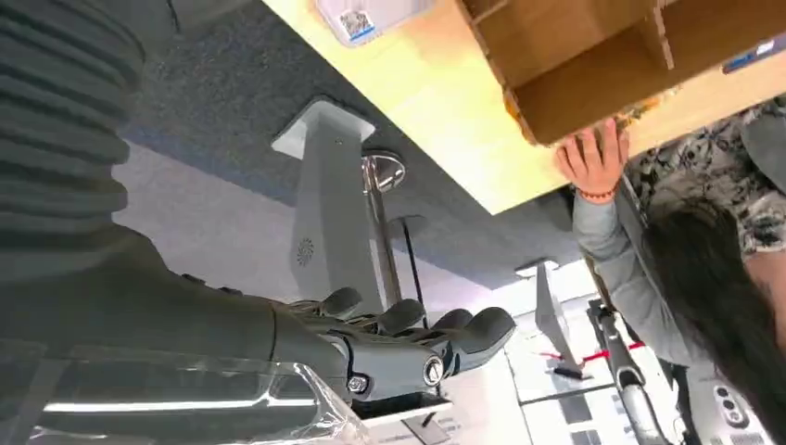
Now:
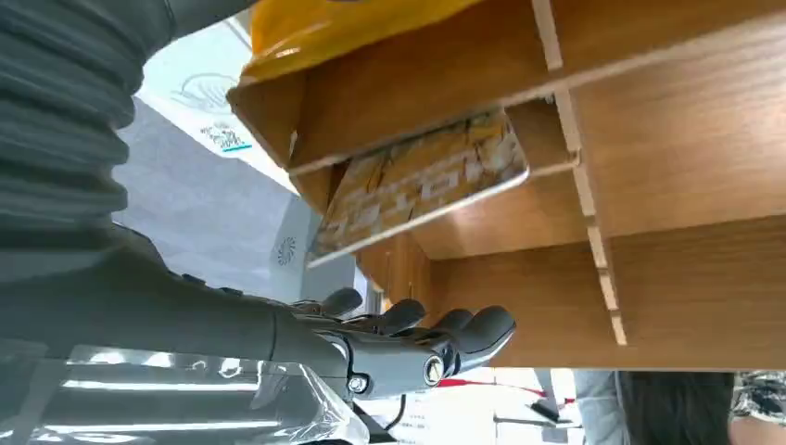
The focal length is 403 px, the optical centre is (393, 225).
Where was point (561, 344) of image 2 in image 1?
[631, 91]
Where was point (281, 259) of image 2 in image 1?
[302, 263]
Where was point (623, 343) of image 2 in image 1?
[673, 68]
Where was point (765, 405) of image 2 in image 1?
[765, 240]
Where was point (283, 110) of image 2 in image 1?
out of view
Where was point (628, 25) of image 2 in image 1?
out of view
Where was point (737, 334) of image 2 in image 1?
[744, 32]
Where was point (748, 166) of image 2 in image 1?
out of view
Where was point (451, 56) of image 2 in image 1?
out of view
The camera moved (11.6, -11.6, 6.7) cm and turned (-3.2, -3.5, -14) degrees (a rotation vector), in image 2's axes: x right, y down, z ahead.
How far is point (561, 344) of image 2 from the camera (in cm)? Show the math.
Same point in image 1: (631, 91)
Lens distortion: small
Corrected for the turn = (631, 91) rotated by (3.2, 3.5, 14) degrees = (700, 128)
Disparity in y = 128 - 344 = -216 px
Pixels from centre = 128 - 225 = -97 px
Depth = (focal length * move down - pixels from centre * move ahead) / disparity = (403 * (-11.6) - (-97) * 6.7) / (-216) = (-4674.8 - (-649.9)) / (-216) = -4024.9 / (-216) = 18.6 cm
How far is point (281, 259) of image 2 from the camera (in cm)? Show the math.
Same point in image 1: (302, 263)
Lens distortion: small
Corrected for the turn = (302, 263) rotated by (3.2, 3.5, 14) degrees = (324, 220)
Disparity in x = 324 - 281 = 43 px
Pixels from centre = 324 - 393 = -69 px
Depth = (focal length * move right - pixels from centre * move ahead) / disparity = (403 * 11.6 - (-69) * 6.7) / 43 = (4674.8 - (-462.3)) / 43 = 5137.1 / 43 = 119.5 cm
